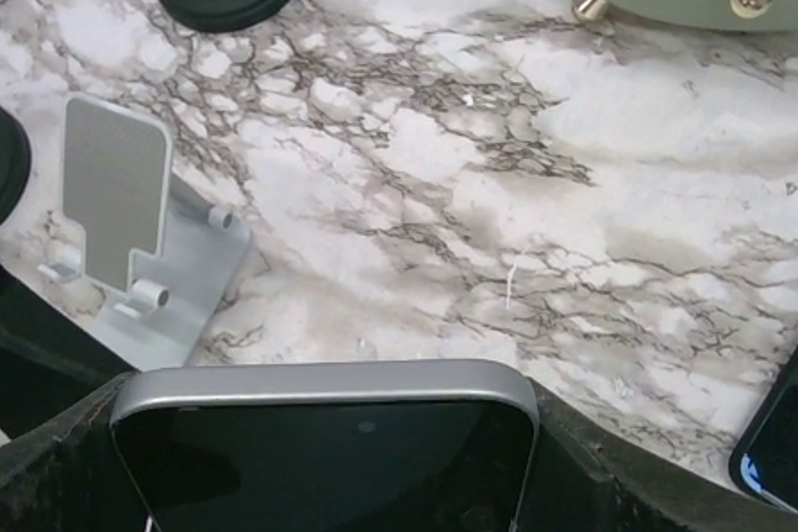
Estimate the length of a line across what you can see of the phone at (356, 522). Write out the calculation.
Real size ≈ 7.1 cm
Endpoints: (157, 528), (515, 519)
Apparent size = √((515 − 157)² + (528 − 519)²) = 358 px
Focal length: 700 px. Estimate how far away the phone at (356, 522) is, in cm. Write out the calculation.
Depth = focal length × real size ÷ apparent size = 700 × 7.1 ÷ 358 = 13.9 cm
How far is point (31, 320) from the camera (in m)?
0.165
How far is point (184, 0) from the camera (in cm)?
47.0
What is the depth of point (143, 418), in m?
0.111
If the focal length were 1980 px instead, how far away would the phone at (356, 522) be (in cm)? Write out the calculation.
Depth = focal length × real size ÷ apparent size = 1980 × 7.1 ÷ 358 = 39.3 cm
